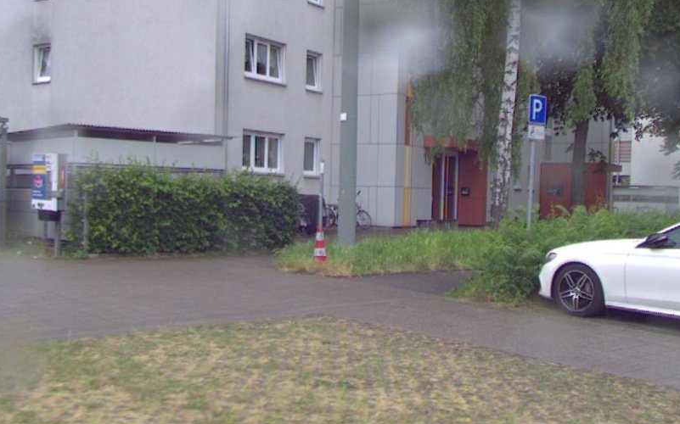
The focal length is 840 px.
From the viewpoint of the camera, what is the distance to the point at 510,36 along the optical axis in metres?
17.7

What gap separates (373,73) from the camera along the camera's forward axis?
88.1 feet

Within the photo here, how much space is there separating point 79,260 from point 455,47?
26.1 ft

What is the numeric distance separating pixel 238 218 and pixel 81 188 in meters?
3.39

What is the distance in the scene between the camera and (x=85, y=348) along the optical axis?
289 inches

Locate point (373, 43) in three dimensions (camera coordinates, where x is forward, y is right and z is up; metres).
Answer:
(26.84, 1.04, 5.14)

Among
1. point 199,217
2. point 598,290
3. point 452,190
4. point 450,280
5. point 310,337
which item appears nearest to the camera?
point 310,337

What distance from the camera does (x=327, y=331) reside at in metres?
8.65

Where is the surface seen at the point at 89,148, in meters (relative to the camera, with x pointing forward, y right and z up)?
(16.09, -4.87, 1.18)

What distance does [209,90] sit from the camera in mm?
22751

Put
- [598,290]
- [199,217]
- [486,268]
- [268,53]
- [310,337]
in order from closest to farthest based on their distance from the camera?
1. [310,337]
2. [598,290]
3. [486,268]
4. [199,217]
5. [268,53]

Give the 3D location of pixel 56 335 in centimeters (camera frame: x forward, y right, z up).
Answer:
(775, -266, -112)

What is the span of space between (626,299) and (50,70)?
20660mm

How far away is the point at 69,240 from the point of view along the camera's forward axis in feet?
50.4

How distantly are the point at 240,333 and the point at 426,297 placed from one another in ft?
13.4

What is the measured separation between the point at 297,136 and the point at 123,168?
36.1 ft

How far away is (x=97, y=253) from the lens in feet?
49.3

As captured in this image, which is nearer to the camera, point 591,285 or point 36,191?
point 591,285

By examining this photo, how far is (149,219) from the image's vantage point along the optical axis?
51.6 ft

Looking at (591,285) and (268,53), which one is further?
(268,53)

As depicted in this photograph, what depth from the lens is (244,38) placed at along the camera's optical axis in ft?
77.4

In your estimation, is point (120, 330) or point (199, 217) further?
point (199, 217)

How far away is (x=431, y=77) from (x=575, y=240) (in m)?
6.30
